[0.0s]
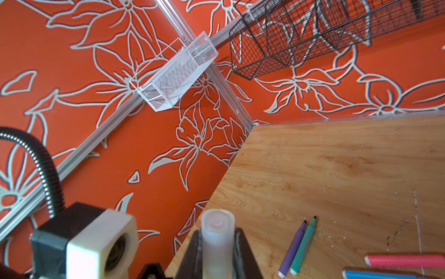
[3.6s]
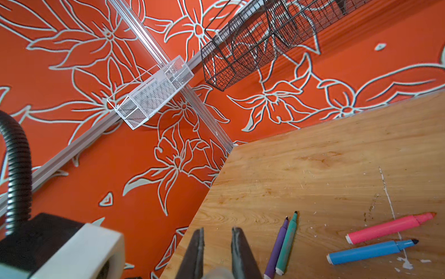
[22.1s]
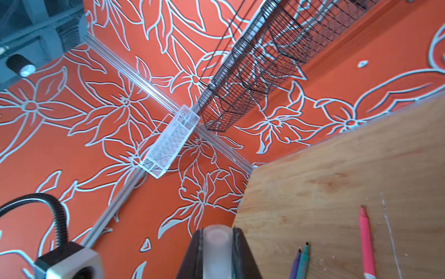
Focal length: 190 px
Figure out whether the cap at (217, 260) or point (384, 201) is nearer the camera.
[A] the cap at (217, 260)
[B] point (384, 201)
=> [A]
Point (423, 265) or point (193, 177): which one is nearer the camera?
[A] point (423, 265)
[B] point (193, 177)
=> [A]
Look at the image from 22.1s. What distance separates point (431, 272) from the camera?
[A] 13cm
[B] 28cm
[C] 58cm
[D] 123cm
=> [B]
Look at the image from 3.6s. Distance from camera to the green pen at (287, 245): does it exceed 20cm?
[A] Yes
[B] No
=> [A]
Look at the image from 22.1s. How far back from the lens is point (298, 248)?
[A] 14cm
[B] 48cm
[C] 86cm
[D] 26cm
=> [B]
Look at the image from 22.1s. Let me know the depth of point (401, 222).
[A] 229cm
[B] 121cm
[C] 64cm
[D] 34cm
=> [D]
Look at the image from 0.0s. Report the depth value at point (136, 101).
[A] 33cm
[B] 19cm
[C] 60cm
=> [C]
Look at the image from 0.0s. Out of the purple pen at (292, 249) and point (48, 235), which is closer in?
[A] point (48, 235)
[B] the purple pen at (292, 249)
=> [A]
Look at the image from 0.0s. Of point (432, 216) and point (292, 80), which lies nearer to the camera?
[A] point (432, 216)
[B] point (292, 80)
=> [A]
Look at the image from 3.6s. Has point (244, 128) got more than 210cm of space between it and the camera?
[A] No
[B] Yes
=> [A]
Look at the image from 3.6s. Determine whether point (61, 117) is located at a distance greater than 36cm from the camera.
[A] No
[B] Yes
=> [B]
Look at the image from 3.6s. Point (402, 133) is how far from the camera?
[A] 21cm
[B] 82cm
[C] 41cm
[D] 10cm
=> [C]
